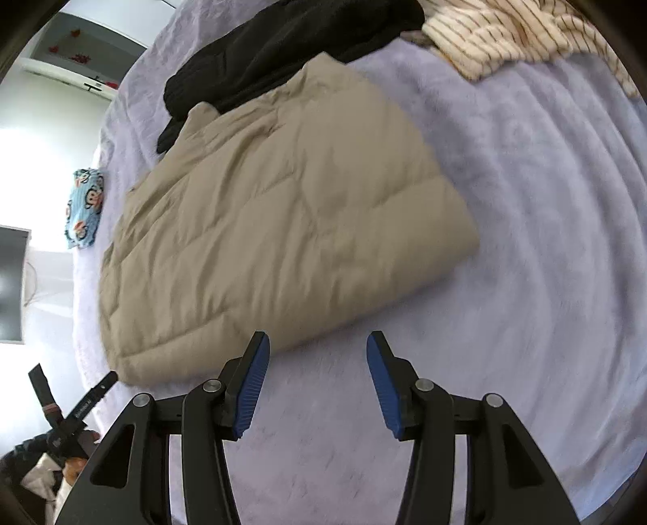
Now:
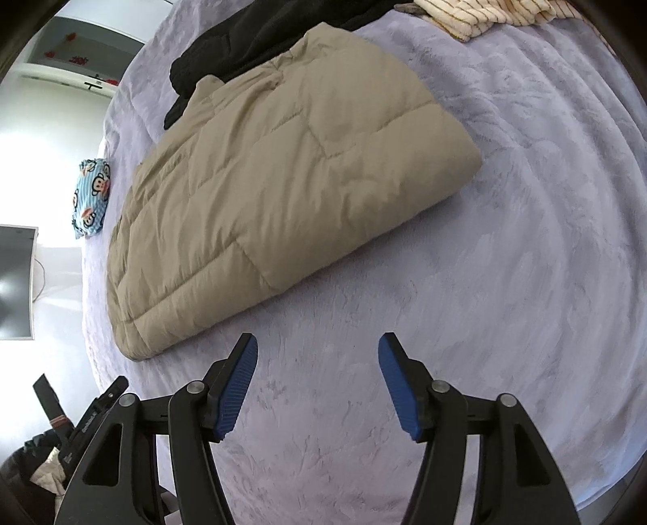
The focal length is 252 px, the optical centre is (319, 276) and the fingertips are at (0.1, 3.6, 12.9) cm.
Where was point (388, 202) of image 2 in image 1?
[378, 291]
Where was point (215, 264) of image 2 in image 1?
[207, 329]
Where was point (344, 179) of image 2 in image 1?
[335, 262]
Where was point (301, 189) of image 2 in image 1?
[292, 269]
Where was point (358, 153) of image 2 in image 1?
[351, 233]
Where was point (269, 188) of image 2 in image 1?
[259, 263]
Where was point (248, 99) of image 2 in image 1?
[240, 146]
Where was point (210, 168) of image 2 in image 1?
[200, 224]
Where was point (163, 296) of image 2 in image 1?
[157, 343]
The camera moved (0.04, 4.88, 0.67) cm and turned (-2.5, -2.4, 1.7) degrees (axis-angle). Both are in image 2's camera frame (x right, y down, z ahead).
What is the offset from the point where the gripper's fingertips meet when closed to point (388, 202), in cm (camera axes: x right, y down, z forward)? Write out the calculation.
Same point in image 1: (378, 291)
Lens distortion: small
With the camera's turn undone = (378, 291) rotated by (2.5, 2.4, -1.7) degrees = (389, 278)
Parallax in y = 278 - 202 = 76 px
Pixels from centre = 278 - 276 = 2 px
Depth = (focal length · move down - pixels from centre · move ahead) / parallax = (252 · 4.88 - 2 · 0.67) / 76 = (1229.76 - 1.34) / 76 = 1228.42 / 76 = 16.2 cm
Right of the camera ≈ 4.7 cm
Down from the camera ≈ -5.0 cm
Offset = (right, down, depth) - fingertips = (4.7, -5.0, 16.2) - (0.1, 3.6, 12.9) = (4.6, -8.6, 3.3) cm
Between the fingers? no
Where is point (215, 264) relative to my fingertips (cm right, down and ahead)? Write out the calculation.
Same point in image 1: (207, 329)
Lens distortion: too large to triangulate
Estimated depth ≈ 21.5 cm
Right of the camera ≈ -9.5 cm
Down from the camera ≈ -1.1 cm
Offset = (right, down, depth) - fingertips = (-9.5, -1.1, 21.5) - (0.1, 3.6, 12.9) = (-9.6, -4.7, 8.6) cm
Between the fingers? no
